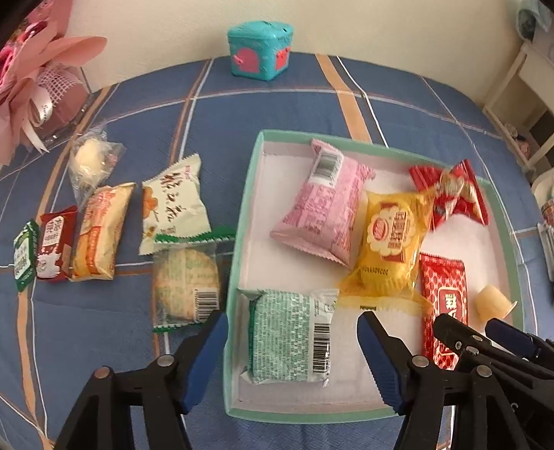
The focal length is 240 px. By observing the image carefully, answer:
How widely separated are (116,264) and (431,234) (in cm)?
30.8

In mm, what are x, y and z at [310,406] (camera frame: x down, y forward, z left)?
(132, 134, -23)

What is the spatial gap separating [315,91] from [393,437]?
1.342 feet

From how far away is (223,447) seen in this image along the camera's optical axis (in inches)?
4.55

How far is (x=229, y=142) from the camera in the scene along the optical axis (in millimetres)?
243

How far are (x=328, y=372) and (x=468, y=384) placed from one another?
0.312 feet

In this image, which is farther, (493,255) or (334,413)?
(493,255)

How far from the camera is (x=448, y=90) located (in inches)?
15.01

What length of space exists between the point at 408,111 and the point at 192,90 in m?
0.326

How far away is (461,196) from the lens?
0.580ft

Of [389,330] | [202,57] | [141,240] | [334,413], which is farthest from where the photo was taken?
[202,57]

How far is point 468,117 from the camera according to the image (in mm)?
335

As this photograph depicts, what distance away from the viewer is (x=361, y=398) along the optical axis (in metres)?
0.137

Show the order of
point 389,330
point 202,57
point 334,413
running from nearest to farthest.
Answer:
point 334,413 → point 389,330 → point 202,57

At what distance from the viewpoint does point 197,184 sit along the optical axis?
205mm

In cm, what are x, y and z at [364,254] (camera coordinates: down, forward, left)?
(2.0, 15.6, -6.1)

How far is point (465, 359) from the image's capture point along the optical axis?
0.075m

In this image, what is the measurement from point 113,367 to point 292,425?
6.20 inches

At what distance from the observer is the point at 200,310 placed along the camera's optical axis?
151mm

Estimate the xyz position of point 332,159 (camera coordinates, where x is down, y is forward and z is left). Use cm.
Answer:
(-5.5, 18.7, -4.5)

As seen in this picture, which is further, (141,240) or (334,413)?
(141,240)

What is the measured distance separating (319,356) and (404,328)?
86 millimetres

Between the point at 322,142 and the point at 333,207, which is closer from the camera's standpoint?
the point at 333,207
